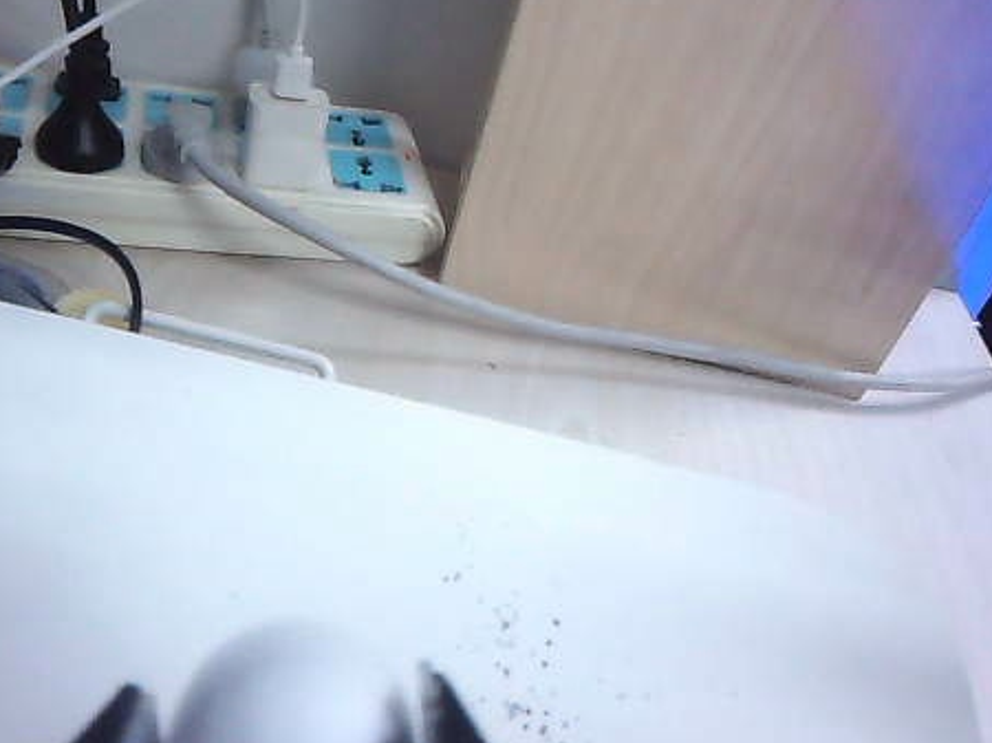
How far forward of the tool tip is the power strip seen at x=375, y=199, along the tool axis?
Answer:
0.352 m
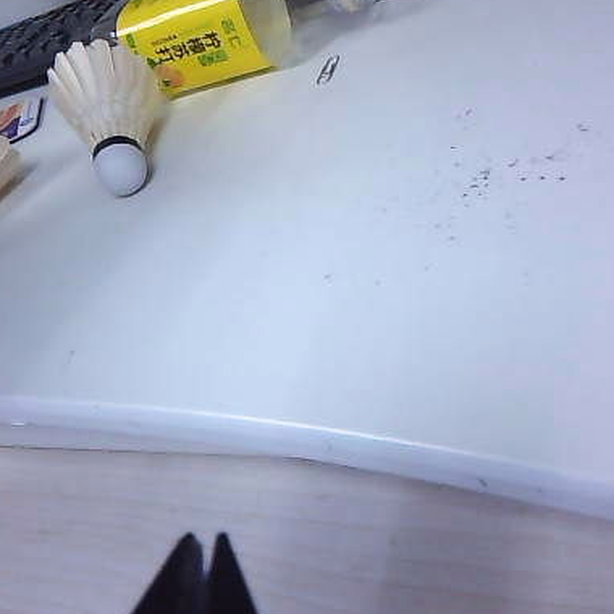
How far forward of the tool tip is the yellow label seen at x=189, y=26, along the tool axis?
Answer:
0.363 m
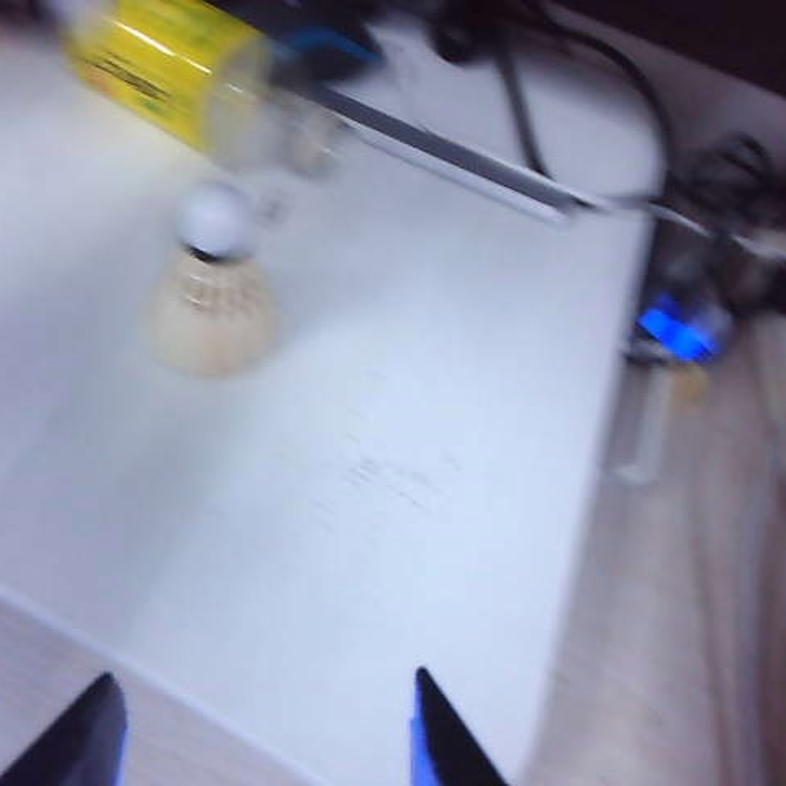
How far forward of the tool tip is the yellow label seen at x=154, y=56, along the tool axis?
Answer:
0.328 m
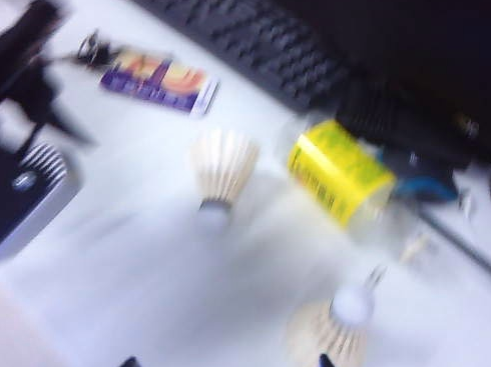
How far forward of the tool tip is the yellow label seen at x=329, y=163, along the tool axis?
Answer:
0.285 m
